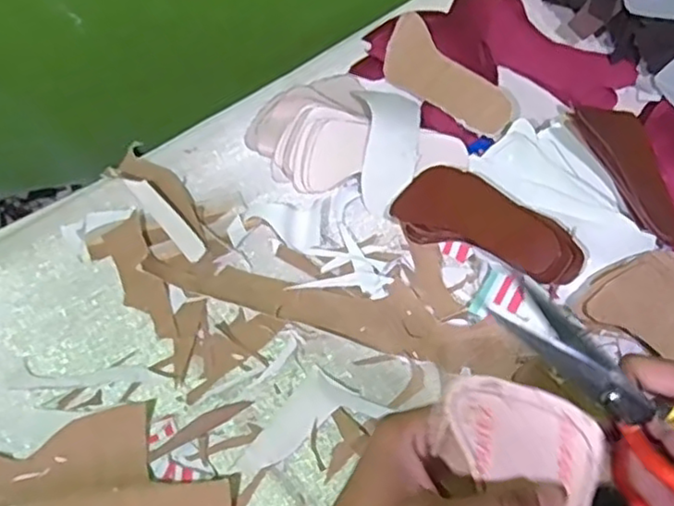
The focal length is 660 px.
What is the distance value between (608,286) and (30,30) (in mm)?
1056

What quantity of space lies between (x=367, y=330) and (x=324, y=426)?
10.5 cm

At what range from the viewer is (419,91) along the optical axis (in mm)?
759

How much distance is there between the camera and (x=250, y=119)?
78.1cm

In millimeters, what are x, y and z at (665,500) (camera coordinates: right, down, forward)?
(174, 131, 315)

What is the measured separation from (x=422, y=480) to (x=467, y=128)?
1.671 feet

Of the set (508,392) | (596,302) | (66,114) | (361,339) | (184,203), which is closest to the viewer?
(508,392)

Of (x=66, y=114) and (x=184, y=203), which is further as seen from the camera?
(x=66, y=114)

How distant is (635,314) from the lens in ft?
1.94

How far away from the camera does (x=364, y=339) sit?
2.207ft

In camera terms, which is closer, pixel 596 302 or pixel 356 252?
pixel 596 302

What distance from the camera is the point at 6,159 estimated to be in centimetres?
157.0

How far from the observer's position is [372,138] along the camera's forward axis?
726mm

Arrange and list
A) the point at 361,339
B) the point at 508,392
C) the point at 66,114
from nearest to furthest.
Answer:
1. the point at 508,392
2. the point at 361,339
3. the point at 66,114

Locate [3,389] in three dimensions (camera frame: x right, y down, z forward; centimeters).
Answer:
(-32.1, 14.0, 71.7)

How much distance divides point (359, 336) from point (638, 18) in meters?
0.45

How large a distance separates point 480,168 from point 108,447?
0.47 metres

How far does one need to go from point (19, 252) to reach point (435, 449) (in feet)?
1.96

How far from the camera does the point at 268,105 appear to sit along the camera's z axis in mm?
773

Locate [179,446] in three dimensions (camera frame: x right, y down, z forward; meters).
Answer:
(-0.149, 0.191, 0.669)

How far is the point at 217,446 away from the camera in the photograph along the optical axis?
0.66 metres

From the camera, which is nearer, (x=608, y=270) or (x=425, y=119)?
(x=608, y=270)

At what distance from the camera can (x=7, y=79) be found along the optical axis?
1.33 metres
